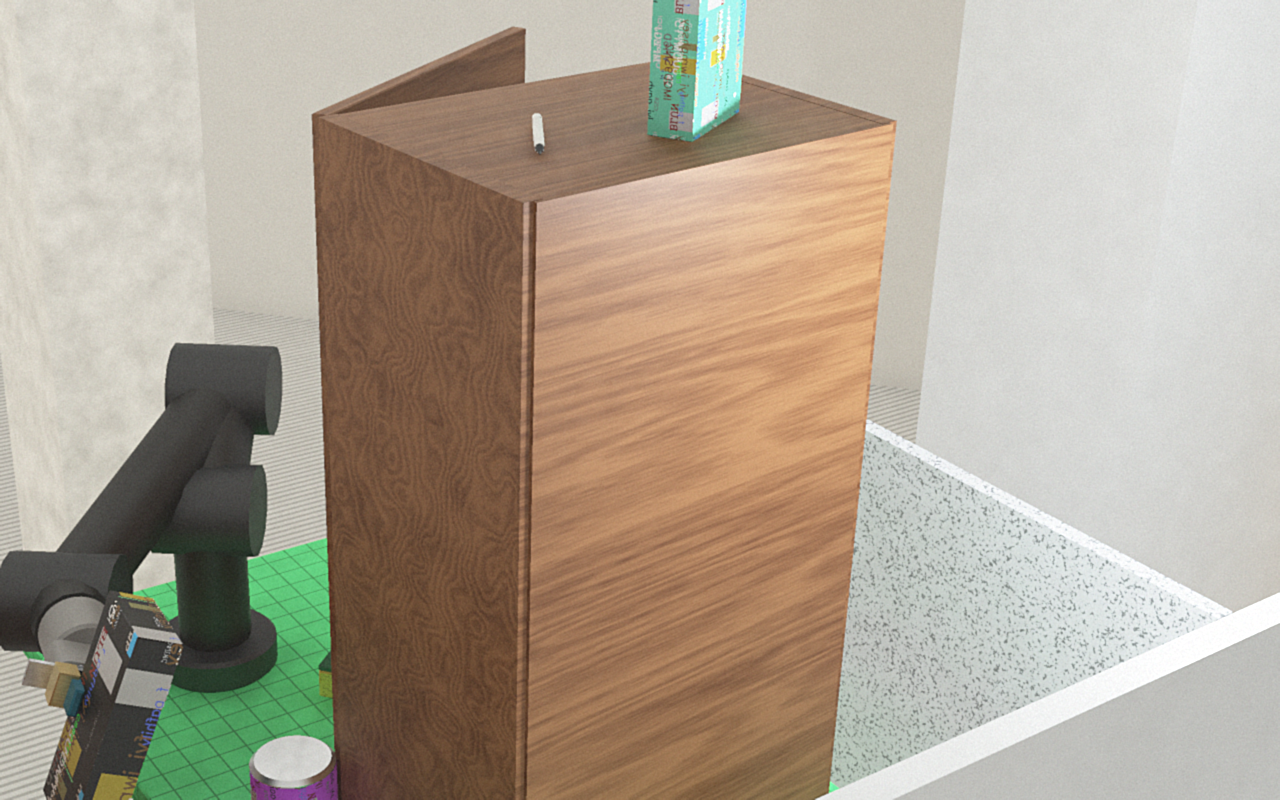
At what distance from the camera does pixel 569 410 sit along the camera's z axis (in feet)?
4.071

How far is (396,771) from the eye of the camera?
148.1 centimetres

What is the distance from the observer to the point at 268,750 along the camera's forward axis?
155.5 centimetres

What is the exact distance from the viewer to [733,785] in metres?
1.523

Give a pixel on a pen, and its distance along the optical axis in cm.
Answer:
(538, 133), 128.0 cm

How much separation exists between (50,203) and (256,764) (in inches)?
68.94

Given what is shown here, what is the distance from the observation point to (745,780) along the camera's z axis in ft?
5.027

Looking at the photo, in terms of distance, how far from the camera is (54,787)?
1464mm

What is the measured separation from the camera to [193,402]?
70.94 inches

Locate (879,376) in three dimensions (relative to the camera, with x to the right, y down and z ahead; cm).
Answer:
(64.6, -6.3, 483.7)

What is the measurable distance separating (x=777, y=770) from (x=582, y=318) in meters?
0.533

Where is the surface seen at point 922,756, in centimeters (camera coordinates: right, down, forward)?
(13.9, 17.5, 87.9)

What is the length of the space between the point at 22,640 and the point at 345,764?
0.338 m

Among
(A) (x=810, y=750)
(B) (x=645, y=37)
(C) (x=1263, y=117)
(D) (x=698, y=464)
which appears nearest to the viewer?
(D) (x=698, y=464)

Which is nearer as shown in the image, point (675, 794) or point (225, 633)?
point (675, 794)

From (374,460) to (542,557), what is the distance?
0.612 feet

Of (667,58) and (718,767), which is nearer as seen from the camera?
(667,58)

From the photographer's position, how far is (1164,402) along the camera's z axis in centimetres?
232.0
